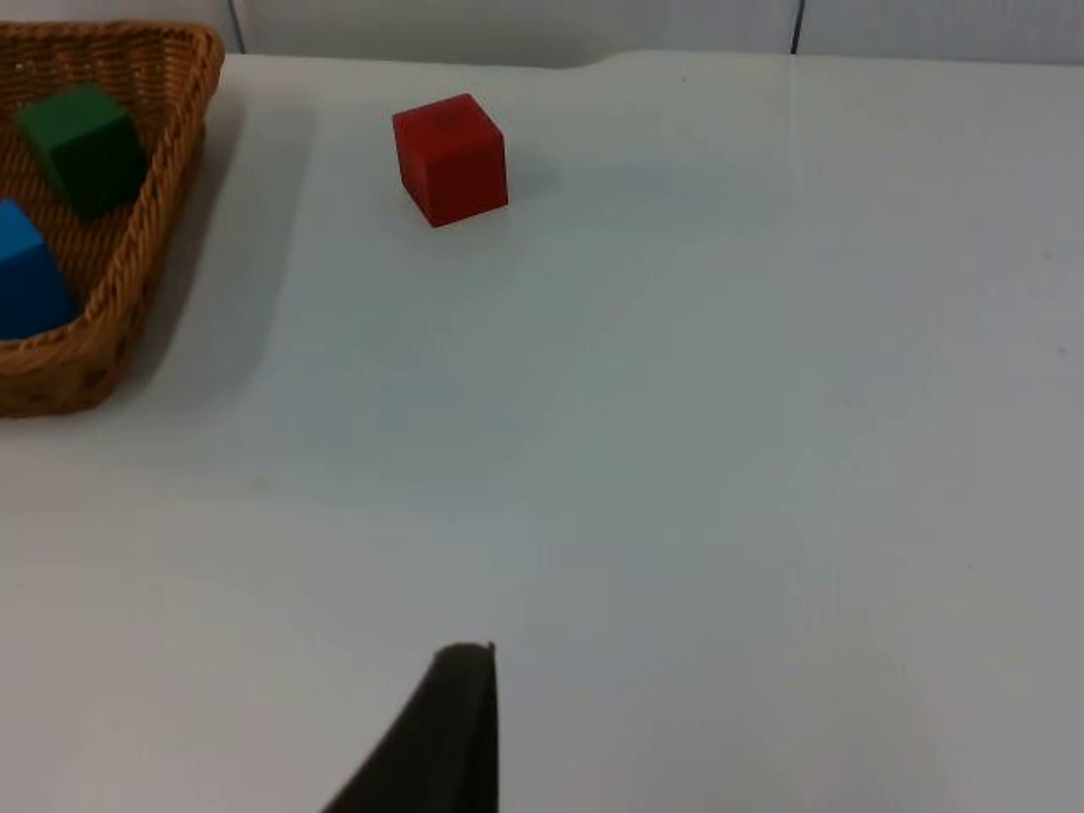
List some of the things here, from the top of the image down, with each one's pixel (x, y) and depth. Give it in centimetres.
1. brown wicker basket: [166, 75]; 64.9 cm
2. green cube: [83, 141]; 57.1 cm
3. red cube: [451, 154]; 57.4 cm

